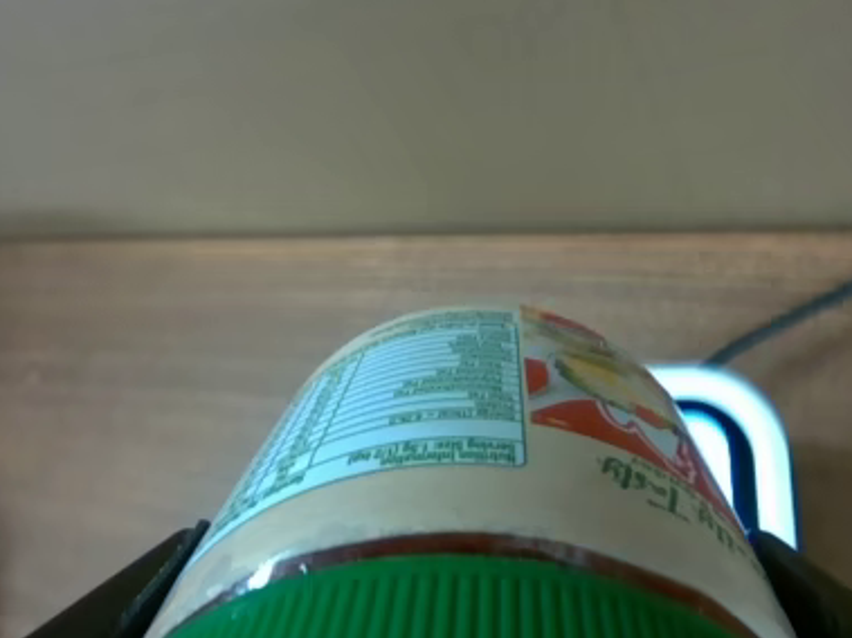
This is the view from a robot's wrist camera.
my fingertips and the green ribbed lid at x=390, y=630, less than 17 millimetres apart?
No
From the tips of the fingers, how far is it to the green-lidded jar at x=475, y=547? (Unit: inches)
1.4 inches
